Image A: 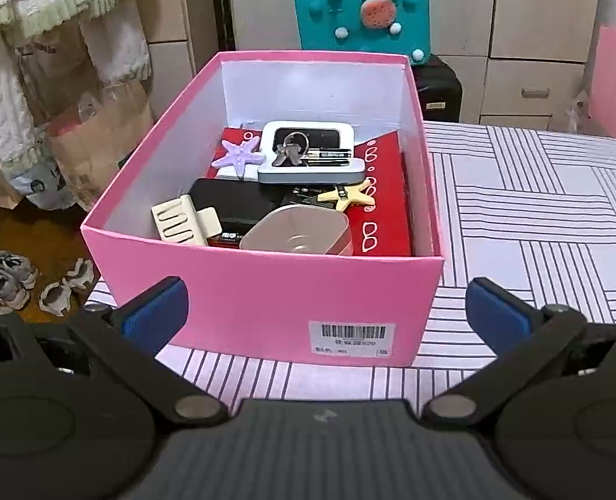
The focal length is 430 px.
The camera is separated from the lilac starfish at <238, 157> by 41.4 centimeters.
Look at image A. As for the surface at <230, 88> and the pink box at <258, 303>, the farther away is the surface at <230, 88>.
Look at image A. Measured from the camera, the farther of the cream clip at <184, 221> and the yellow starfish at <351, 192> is the yellow starfish.
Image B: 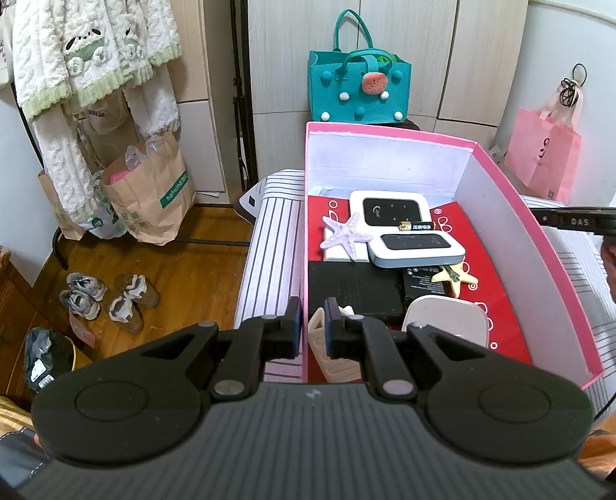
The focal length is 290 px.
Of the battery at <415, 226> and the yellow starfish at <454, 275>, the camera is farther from the battery.
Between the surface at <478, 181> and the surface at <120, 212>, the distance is 101.7 centimeters.
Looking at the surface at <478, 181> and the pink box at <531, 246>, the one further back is the surface at <478, 181>.
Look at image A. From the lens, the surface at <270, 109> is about 47.4 centimeters away.
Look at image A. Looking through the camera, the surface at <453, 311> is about 32.6 centimeters away.
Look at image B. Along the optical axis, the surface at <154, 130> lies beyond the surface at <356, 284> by 66.3 centimeters.
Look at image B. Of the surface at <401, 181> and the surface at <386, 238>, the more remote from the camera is the surface at <401, 181>.
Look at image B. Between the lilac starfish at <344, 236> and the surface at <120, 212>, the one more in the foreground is the lilac starfish at <344, 236>.
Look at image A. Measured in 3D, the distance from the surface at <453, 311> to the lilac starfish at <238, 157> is 24.5 centimeters.
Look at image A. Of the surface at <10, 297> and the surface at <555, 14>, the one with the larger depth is the surface at <10, 297>.
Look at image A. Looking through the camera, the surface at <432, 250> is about 23.5 centimeters away.
